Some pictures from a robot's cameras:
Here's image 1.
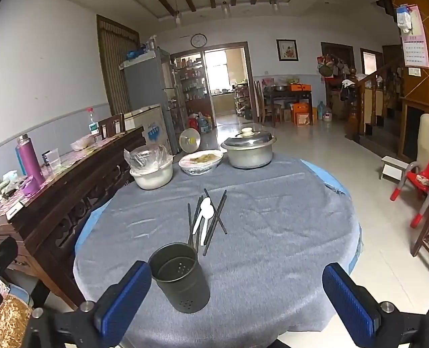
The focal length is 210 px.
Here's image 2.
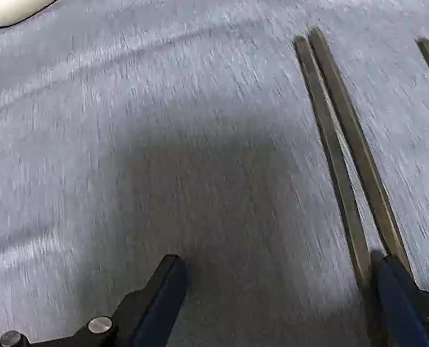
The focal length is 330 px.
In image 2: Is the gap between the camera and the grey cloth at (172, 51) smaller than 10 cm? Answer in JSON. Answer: {"value": false}
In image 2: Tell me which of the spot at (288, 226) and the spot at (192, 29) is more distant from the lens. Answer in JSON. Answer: {"value": "spot at (192, 29)"}
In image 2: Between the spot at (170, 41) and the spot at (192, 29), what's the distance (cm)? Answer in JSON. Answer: {"value_cm": 1.5}
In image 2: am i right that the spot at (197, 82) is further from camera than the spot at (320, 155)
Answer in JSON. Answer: {"value": true}
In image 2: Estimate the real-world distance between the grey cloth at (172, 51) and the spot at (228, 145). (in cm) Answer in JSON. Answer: {"value_cm": 7.5}
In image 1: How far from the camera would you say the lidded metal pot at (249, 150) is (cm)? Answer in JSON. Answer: {"value_cm": 74.9}
